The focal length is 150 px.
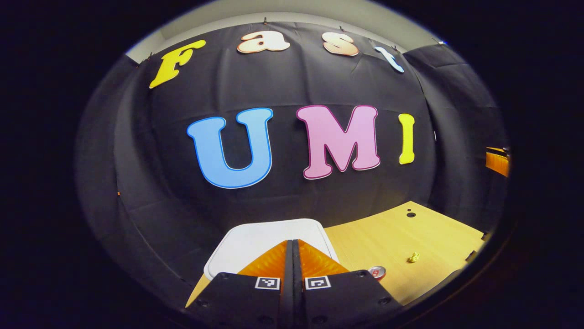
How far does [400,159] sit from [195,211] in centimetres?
103.4

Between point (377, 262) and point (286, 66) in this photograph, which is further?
point (286, 66)

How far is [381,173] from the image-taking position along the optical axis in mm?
604

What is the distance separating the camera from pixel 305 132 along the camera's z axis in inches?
19.97

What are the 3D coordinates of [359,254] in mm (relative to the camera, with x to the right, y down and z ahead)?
(259, 373, 425)

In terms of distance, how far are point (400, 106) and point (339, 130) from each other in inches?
16.15

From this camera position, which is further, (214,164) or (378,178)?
(378,178)

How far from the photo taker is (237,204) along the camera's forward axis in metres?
0.55

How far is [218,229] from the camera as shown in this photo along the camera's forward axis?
0.58 m

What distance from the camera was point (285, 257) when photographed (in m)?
0.11

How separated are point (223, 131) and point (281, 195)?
35.3 centimetres

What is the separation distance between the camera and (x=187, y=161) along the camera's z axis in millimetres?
467

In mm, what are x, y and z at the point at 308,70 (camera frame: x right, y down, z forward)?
(60, -430, 437)

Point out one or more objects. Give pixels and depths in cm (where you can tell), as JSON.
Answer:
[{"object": "pop can", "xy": [378, 272]}, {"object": "bin", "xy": [255, 240]}, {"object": "crumpled paper", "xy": [414, 257]}, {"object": "wooden table", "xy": [388, 232], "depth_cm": 49.7}]

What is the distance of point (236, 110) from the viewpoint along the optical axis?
44.7 centimetres

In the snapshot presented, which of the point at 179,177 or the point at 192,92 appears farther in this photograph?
the point at 179,177

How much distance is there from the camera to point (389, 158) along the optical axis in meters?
0.59

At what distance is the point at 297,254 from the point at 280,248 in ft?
0.07
